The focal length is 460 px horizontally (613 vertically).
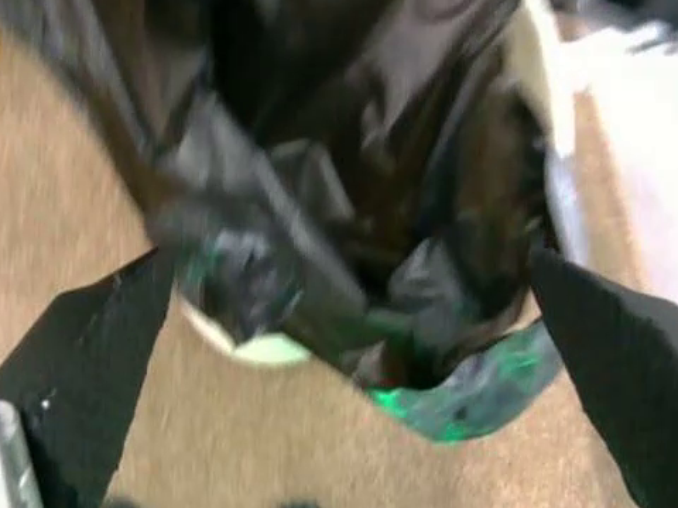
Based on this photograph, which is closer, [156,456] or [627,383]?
[627,383]

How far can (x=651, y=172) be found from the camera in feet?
2.221

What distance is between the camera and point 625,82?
27.93 inches

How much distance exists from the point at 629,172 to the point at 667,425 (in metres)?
0.734

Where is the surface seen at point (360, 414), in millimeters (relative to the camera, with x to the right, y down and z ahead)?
(24, 126, 479)

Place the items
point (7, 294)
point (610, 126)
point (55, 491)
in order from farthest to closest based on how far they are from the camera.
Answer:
point (610, 126) → point (7, 294) → point (55, 491)

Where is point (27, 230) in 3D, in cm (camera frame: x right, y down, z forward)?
(-27.8, -1.6, 39.5)

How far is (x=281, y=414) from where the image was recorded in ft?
1.462

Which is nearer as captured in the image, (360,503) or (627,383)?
(627,383)

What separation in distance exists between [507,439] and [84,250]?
1.571 feet

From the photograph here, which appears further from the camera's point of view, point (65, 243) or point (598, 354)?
point (65, 243)

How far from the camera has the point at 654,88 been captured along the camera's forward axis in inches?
26.44

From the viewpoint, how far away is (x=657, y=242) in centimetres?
67.0

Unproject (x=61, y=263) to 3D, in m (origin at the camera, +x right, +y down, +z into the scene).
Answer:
(-0.250, 0.006, 0.399)

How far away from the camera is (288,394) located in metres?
0.454

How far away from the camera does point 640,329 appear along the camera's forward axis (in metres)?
0.090

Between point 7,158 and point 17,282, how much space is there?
91mm

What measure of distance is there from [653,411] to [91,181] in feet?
1.505

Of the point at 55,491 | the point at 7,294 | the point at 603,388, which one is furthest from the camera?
the point at 7,294

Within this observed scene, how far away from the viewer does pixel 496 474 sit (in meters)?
0.521

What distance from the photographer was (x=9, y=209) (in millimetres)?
393

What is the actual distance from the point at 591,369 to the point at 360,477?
0.390 metres

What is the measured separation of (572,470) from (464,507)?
6.39 inches
